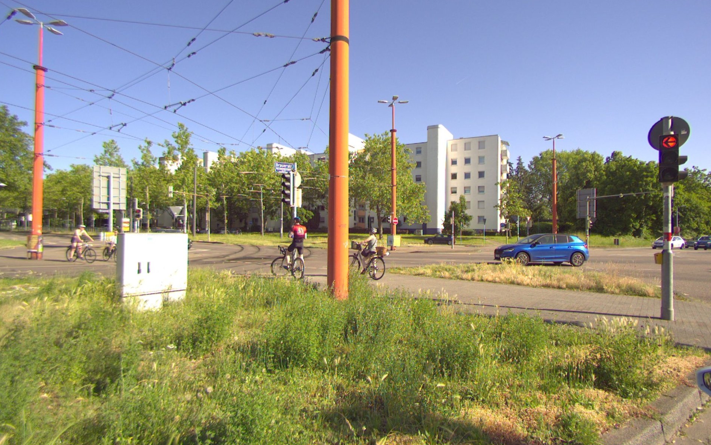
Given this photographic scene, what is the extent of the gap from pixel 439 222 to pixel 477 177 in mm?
11109

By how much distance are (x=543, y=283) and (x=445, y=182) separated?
6517cm

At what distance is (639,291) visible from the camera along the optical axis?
29.9 feet

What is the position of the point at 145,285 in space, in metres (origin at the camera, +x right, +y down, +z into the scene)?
(-3.88, 1.13, 6.80)

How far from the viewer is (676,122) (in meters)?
6.56

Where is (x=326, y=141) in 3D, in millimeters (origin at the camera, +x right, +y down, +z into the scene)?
(-621, -1646, 7824)

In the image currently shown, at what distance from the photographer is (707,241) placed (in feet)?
125

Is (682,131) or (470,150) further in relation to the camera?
(470,150)

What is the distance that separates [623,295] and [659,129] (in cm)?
390

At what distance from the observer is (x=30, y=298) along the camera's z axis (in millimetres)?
7332

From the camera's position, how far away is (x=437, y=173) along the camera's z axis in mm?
70446

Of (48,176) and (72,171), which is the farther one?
(48,176)

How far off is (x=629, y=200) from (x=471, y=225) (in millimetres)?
25064

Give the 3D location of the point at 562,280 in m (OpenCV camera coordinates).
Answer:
(5.90, 1.58, 10.39)

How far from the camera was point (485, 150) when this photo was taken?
70.2 metres

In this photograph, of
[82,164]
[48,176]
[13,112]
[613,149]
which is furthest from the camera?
[613,149]

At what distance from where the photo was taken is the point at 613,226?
5747 cm

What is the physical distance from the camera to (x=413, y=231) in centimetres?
6730

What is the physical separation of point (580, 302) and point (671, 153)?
3150 mm

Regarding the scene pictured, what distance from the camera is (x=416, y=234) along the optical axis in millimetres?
63211

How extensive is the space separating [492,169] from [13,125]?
3137 inches

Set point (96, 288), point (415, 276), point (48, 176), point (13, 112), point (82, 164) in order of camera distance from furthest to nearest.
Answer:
1. point (48, 176)
2. point (82, 164)
3. point (13, 112)
4. point (415, 276)
5. point (96, 288)

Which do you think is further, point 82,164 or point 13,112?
point 82,164
